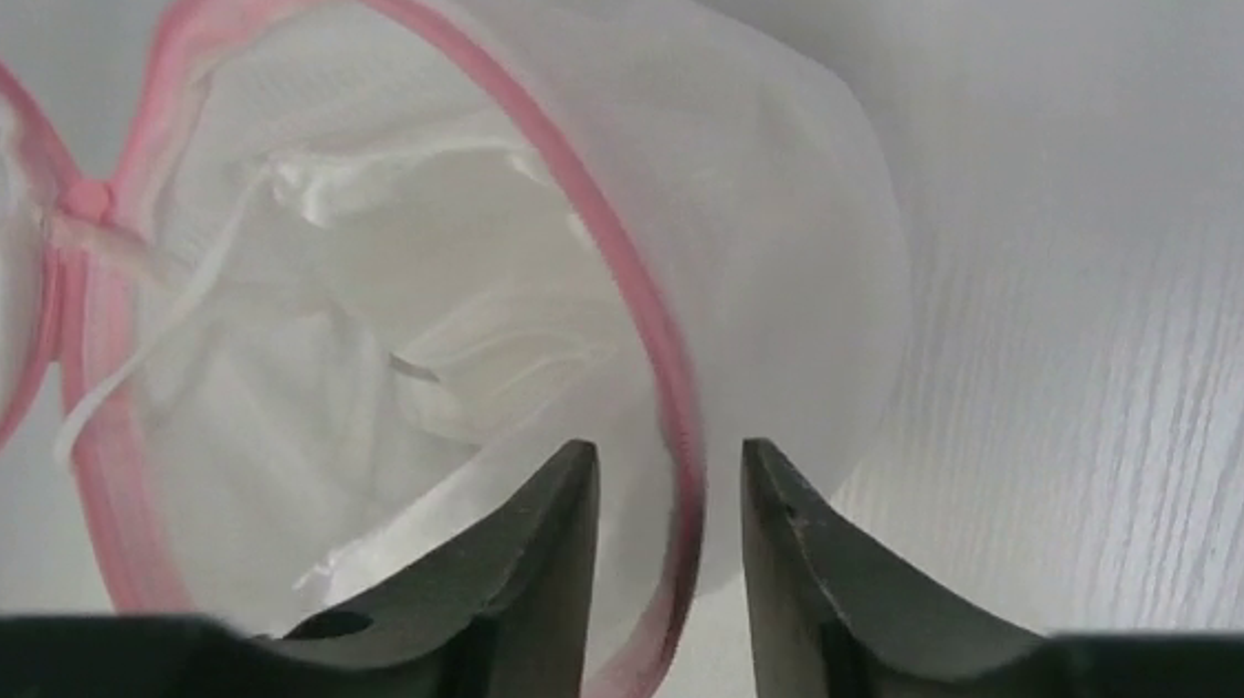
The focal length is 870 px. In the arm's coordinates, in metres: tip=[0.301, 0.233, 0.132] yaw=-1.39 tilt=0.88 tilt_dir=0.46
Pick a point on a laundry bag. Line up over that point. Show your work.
Laundry bag: pixel (412, 239)
Where the gripper would land: (796, 391)
Gap right in the image ~ -0.070 m
Gap up in the image ~ 0.039 m
Image right, in the arm's axes = (cos(yaw), sin(yaw)) = (cos(-1.39), sin(-1.39)) = (0.180, -0.984)
Image up, in the arm's axes = (-sin(yaw), cos(yaw)) = (0.984, 0.180)
Move = gap right * image right + gap up * image up = -0.070 * (0.180, -0.984) + 0.039 * (0.984, 0.180) = (0.026, 0.076) m
New position = tip + move = (0.301, 0.233) + (0.026, 0.076) = (0.327, 0.309) m
Distance to move = sqrt(0.026**2 + 0.076**2) = 0.080 m
Lined up to begin with (within 0.02 m)? 0.080 >= 0.02, so no
